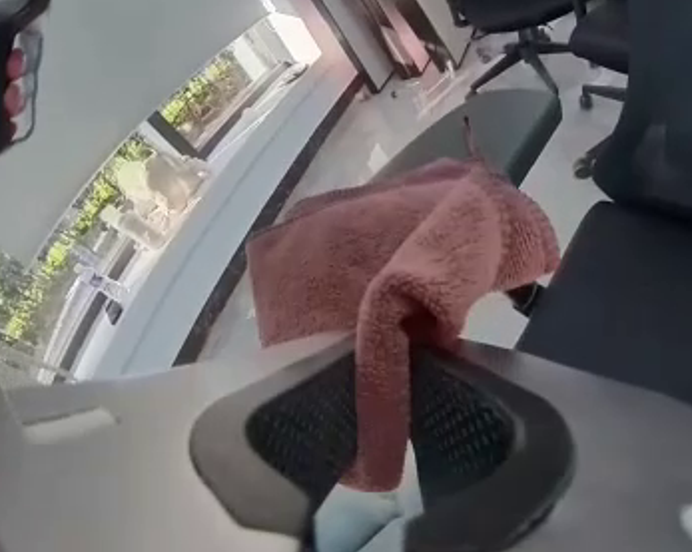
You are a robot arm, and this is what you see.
Estimate depth: the point at column 236, row 202. Answer in a sentence.
=> From where the picture was taken, the point at column 236, row 202 is about 1403 mm away.
Tell me how far into the scene the point at column 559, row 138 sits, measured from the camera. Answer in a sentence.
=> Looking through the camera, the point at column 559, row 138 is about 877 mm away.
Tell me if the point at column 565, row 162 is farther away than the point at column 296, row 0. Yes or no?
=> No.
